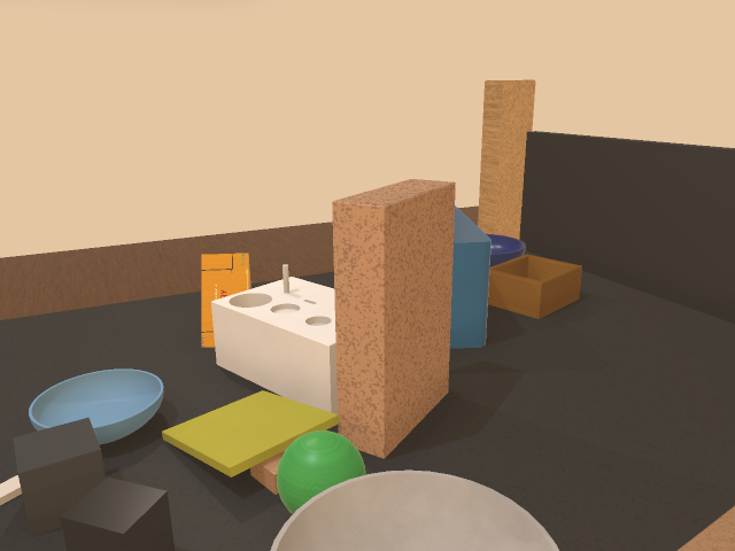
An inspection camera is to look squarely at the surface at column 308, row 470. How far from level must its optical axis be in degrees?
42°
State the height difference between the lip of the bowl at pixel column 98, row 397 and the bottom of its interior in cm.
2.3 cm
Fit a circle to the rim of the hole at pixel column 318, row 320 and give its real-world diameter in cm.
2.3 cm
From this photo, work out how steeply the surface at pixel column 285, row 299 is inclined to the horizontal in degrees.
2°
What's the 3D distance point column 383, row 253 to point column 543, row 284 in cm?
36.2 cm
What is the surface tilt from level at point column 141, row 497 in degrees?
0°
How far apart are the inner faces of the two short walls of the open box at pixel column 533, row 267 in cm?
8.6 cm
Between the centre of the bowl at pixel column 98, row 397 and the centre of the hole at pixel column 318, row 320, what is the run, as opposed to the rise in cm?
18.5 cm
